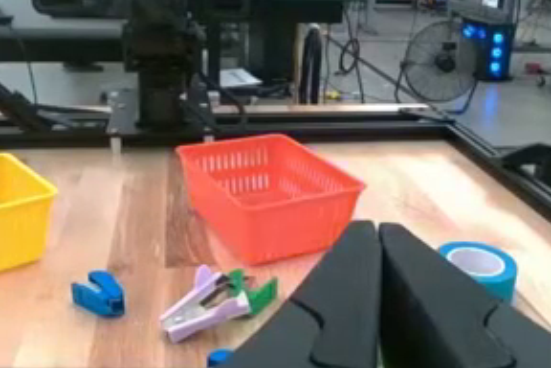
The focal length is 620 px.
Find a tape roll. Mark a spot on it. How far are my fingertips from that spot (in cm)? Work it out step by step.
Where the fingertips would meet: pixel (378, 246), depth ≈ 10.9 cm
Tape roll: pixel (477, 259), depth ≈ 47.2 cm
Forward = object depth - fingertip depth = 47.2 - 10.9 = 36.3 cm
Right of the fingertips ≈ 11.1 cm
Down from the fingertips ≈ 7.2 cm
Straight-line distance = √(forward² + right² + down²) = √(36.3² + 11.1² + 7.2²) = 38.6 cm
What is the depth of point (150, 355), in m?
0.378
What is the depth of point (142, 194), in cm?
60.6
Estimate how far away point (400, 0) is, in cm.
542.3
